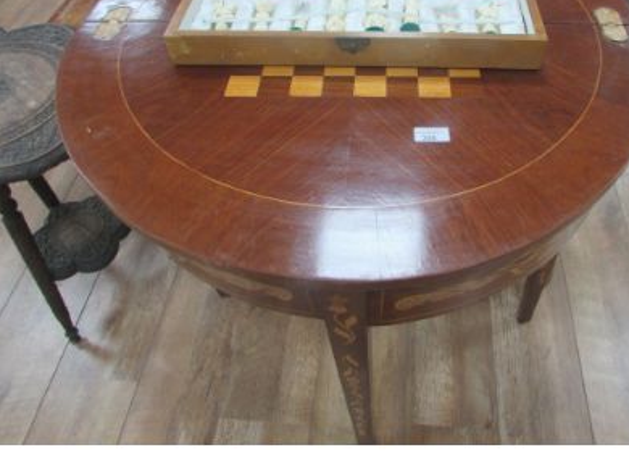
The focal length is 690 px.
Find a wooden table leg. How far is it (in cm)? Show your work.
Position in the image: (350, 355)
Opposite edges: (339, 292), (366, 444)
Size in the image = sqrt((366 - 339)^2 + (444 - 292)^2) = 154 px
True size: about 21.7 cm
Distance from the camera = focal length * true size / size in the image = 690 * 21.7 / 154 = 97.2 cm
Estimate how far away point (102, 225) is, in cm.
147.5
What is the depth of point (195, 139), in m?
0.96
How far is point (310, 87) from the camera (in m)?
1.04
